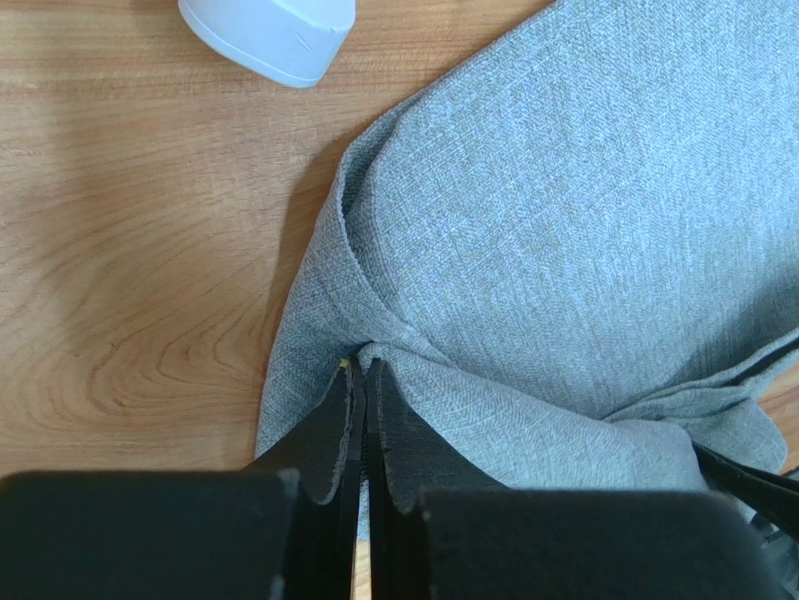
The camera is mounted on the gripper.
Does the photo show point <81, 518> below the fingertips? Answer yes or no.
yes
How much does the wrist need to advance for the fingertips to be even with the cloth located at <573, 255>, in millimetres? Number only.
50
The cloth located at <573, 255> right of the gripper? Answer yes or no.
yes
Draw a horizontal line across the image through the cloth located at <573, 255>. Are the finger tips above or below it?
below
